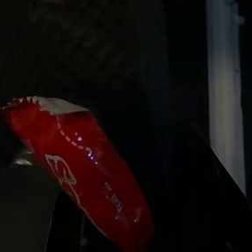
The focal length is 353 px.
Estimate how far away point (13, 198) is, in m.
0.115
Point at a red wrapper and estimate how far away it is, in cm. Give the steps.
Position in the image: (81, 172)
Endpoints: (62, 187), (110, 142)
Size in the image = sqrt((110 - 62)^2 + (187 - 142)^2) = 66 px
True size: about 1.2 cm
Distance from the camera = focal length * true size / size in the image = 353 * 1.2 / 66 = 6.4 cm
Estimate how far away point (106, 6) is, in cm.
6.9
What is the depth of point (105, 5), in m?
0.069
